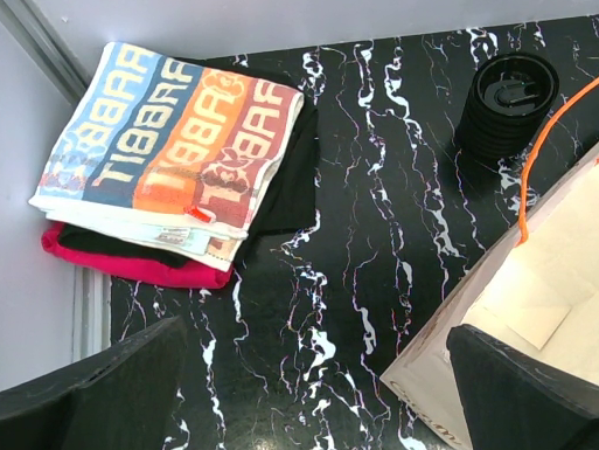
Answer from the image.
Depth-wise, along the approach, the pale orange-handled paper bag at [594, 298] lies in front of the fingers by 0.196 m.
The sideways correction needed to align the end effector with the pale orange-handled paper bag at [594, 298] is 0.272 m right.
